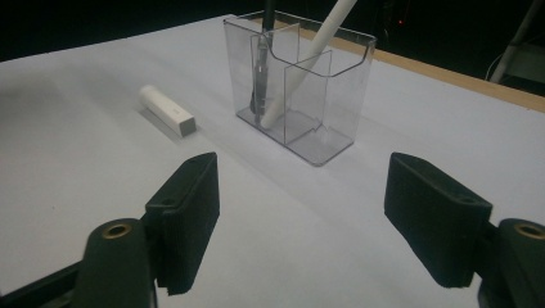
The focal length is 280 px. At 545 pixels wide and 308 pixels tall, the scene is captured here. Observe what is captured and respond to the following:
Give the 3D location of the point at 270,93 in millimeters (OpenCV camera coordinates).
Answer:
(-2, -54, 247)

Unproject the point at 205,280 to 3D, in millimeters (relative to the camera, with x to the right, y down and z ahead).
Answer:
(-41, 78, 171)

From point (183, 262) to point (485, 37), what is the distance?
75.05 inches

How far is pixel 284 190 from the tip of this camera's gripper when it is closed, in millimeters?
119

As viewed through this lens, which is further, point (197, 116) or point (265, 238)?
point (197, 116)

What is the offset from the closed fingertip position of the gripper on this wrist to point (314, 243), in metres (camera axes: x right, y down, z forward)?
(0.020, 0.054, 0.078)

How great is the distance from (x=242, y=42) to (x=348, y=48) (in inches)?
3.63

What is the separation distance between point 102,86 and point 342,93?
33.3 cm

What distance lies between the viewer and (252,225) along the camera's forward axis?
7.95 inches

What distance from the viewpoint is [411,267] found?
0.176m

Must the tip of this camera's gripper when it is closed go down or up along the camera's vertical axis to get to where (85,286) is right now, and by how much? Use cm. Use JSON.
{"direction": "down", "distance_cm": 1.6}

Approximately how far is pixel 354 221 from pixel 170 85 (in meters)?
0.303

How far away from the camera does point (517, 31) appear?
4.318 feet

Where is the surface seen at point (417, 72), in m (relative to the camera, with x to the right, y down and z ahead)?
(0.233, -0.131, 0.448)

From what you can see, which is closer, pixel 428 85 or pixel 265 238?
pixel 265 238

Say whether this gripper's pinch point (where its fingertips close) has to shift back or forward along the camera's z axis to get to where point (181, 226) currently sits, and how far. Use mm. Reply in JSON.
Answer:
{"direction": "back", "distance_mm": 47}

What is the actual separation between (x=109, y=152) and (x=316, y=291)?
0.227 metres

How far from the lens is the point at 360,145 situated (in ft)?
0.900

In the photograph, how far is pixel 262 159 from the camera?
0.258 m

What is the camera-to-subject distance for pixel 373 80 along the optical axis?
38.9 centimetres

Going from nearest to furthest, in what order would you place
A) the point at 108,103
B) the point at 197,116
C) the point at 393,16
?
the point at 197,116 → the point at 108,103 → the point at 393,16

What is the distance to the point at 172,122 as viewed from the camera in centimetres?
28.0

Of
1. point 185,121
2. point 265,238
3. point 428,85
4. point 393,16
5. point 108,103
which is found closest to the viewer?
point 265,238

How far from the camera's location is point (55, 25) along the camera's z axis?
0.649 m

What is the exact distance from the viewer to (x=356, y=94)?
0.232 metres

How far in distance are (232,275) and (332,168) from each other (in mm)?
125

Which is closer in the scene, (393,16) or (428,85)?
(428,85)
